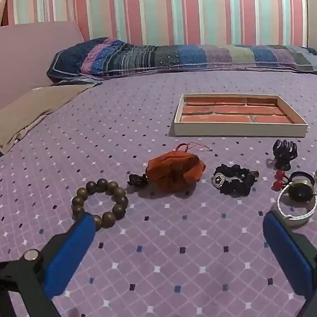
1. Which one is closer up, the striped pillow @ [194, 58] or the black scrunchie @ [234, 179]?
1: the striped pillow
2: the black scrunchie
2
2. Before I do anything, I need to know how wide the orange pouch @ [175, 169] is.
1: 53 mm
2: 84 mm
2
